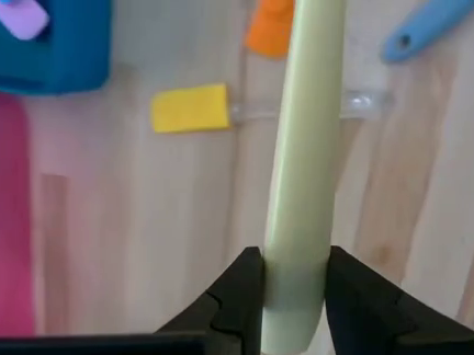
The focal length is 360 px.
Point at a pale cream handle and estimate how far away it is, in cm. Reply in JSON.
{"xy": [300, 212], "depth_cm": 9.5}
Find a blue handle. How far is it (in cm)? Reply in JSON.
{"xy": [417, 39], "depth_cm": 22.4}
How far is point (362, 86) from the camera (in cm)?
24.7
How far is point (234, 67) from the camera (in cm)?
25.7
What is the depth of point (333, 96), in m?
0.10
